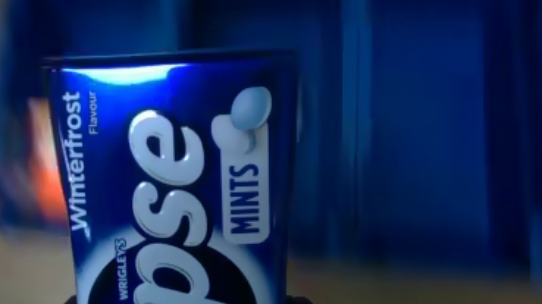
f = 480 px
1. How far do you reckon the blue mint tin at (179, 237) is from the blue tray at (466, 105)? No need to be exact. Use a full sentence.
The segment joining the blue mint tin at (179, 237) and the blue tray at (466, 105) has a length of 30cm.
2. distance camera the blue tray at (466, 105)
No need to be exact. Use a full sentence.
Relative to the camera, the blue tray at (466, 105) sits at a depth of 33cm.
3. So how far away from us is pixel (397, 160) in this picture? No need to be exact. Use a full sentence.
The camera sees pixel (397, 160) at a depth of 32cm.
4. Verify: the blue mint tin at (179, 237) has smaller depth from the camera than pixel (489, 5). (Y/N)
Y
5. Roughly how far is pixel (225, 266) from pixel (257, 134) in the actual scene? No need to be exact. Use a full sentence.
Pixel (225, 266) and pixel (257, 134) sit about 2cm from each other.
